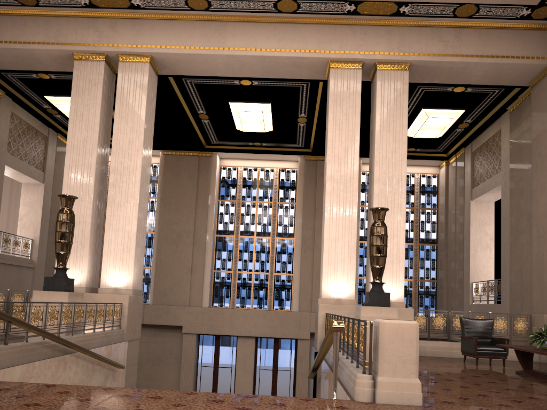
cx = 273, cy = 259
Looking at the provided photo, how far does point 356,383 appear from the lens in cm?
467

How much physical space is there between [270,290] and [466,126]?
8472mm

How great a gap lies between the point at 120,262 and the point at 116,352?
199 centimetres

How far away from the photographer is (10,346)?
18.8 ft

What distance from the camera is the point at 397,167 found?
10.2 metres

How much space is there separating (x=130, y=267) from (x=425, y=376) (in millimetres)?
6480

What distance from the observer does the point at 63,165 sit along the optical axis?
16541 mm

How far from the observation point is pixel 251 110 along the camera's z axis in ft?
43.6

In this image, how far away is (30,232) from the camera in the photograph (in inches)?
598

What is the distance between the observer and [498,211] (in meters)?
17.4

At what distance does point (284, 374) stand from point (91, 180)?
9.57 metres

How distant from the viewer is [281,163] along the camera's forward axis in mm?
17787

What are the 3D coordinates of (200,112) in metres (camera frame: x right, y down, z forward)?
(-2.17, -4.37, 14.03)

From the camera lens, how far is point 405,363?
4.61 metres

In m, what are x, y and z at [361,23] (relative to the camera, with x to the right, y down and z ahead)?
(1.93, -5.18, 10.36)

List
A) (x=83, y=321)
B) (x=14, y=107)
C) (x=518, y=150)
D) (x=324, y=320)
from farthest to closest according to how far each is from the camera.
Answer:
(x=14, y=107) → (x=518, y=150) → (x=324, y=320) → (x=83, y=321)

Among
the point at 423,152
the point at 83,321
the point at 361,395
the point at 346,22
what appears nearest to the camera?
the point at 361,395

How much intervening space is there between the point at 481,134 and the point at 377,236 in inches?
313

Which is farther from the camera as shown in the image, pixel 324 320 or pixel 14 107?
pixel 14 107

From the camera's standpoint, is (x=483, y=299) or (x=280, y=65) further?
(x=483, y=299)

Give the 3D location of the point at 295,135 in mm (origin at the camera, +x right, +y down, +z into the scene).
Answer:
(715, -4088, 15550)

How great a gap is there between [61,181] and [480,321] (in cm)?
1414

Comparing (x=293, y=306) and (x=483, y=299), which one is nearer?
(x=483, y=299)
